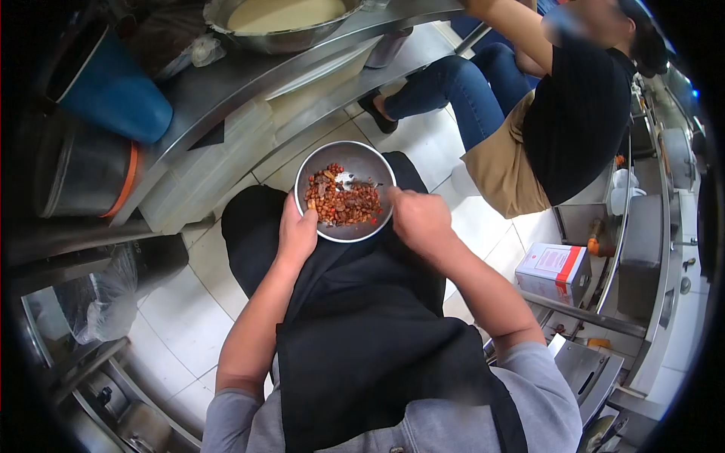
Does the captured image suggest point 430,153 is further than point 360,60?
Yes

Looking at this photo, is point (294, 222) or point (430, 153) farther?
point (430, 153)

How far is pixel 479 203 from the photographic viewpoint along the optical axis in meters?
0.890

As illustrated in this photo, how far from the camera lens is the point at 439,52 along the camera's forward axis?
664mm

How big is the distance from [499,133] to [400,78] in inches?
15.26

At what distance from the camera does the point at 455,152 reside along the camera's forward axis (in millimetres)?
883

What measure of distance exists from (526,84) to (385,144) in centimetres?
55.4

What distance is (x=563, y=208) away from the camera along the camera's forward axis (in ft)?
3.360

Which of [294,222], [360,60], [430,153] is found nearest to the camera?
[294,222]

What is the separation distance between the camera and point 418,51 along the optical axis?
25.61 inches

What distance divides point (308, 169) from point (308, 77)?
0.182 m

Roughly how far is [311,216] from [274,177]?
0.439 m

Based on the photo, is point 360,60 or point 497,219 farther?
point 497,219

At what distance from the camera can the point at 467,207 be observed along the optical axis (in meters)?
0.887

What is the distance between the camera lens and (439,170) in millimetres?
864

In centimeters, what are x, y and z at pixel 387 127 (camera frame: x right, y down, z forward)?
(9.1, -34.9, 78.5)

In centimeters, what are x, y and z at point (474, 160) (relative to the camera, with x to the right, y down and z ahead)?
(28.9, -16.5, 53.0)

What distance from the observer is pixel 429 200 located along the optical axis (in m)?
0.344

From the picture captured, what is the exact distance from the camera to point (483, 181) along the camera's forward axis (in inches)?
21.10

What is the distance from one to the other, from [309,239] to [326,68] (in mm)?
326

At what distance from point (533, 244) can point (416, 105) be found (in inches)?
40.61

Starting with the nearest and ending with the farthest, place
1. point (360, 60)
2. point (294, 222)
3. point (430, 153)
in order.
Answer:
point (294, 222)
point (360, 60)
point (430, 153)

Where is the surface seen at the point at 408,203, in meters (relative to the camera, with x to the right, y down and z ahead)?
(0.069, -0.032, 0.340)
